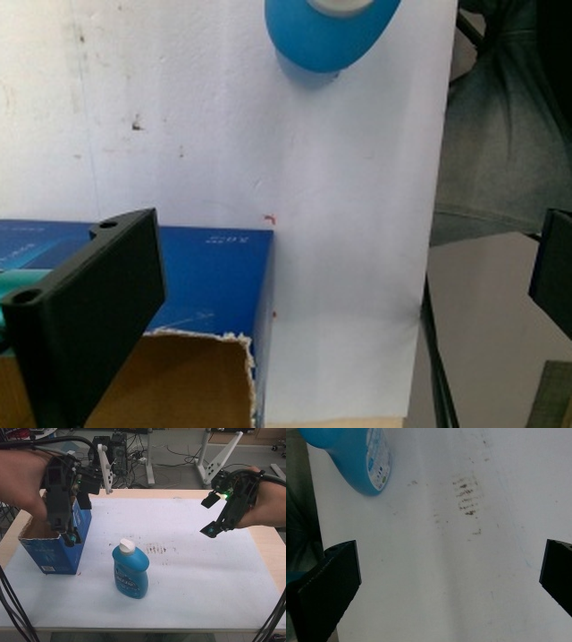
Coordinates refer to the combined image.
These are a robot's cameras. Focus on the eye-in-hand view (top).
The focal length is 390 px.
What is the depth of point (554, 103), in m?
0.411
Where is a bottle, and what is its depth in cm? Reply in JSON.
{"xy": [333, 31], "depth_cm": 14.9}
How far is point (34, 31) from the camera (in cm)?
30.1
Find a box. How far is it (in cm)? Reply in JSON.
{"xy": [203, 268], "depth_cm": 26.7}
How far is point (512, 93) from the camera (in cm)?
43.6
